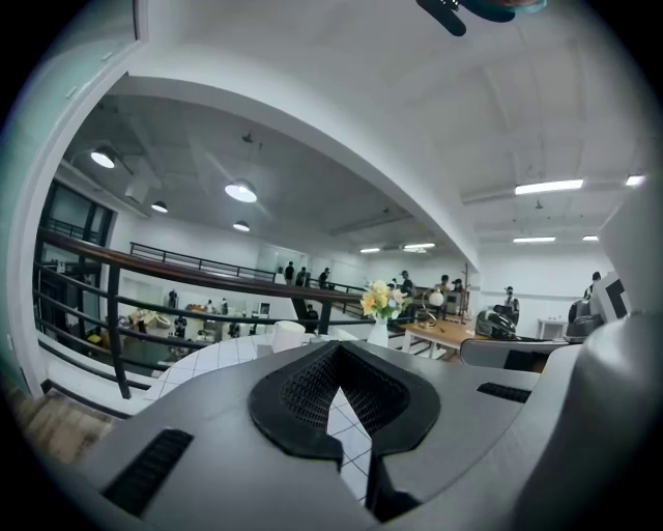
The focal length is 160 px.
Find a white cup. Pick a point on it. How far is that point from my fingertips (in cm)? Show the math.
Where the fingertips would meet: pixel (347, 336), depth: about 11.0 cm
White cup: pixel (288, 333), depth: about 40.1 cm
Ahead = object depth - fingertip depth = 40.1 - 11.0 = 29.1 cm
Right of the fingertips: about -14.0 cm
Down from the fingertips: about 13.7 cm
Straight-line distance = sqrt(ahead^2 + right^2 + down^2) = sqrt(29.1^2 + (-14.0)^2 + 13.7^2) = 35.1 cm
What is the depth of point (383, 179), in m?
1.423
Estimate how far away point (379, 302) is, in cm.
65.6
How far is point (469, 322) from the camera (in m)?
2.269
